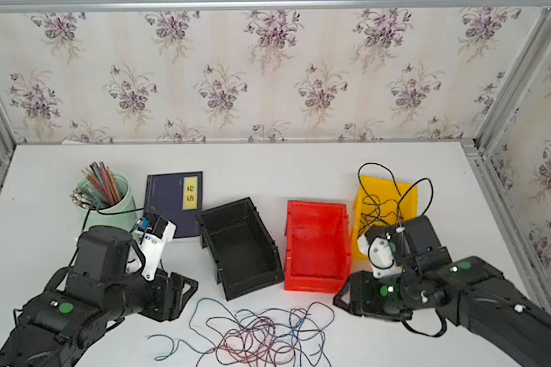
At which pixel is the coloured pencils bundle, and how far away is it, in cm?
(98, 186), 97.3 cm
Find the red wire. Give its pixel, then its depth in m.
(266, 348), 0.892 m
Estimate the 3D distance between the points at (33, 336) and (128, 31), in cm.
72.0
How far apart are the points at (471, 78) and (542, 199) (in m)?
0.31
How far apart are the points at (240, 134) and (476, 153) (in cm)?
59.6
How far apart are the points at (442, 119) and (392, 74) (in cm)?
20.7
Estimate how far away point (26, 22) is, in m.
1.03
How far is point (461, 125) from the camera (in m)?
1.25
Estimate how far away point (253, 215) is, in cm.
100.8
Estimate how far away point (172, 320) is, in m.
0.71
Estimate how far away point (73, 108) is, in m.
1.19
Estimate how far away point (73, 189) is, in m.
0.93
